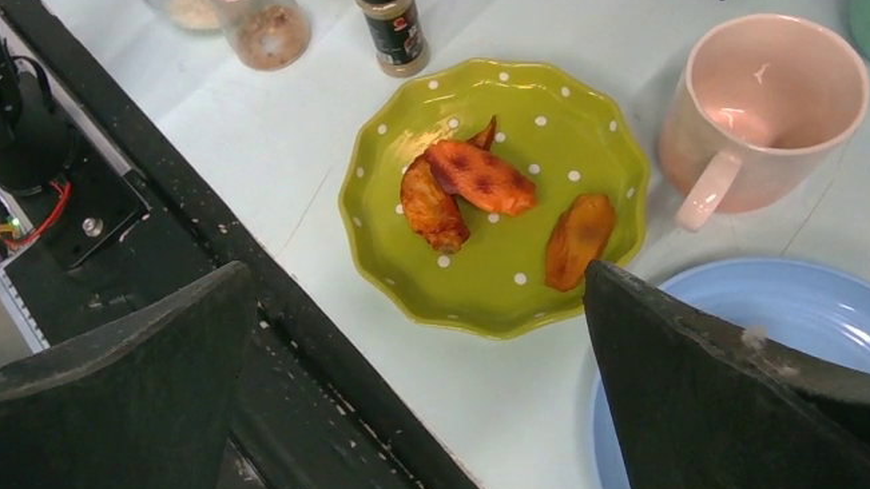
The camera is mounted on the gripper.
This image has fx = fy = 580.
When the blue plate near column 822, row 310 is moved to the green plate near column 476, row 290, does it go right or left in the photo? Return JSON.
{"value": "left"}
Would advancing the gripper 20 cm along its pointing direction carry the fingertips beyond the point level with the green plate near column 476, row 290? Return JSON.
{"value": true}
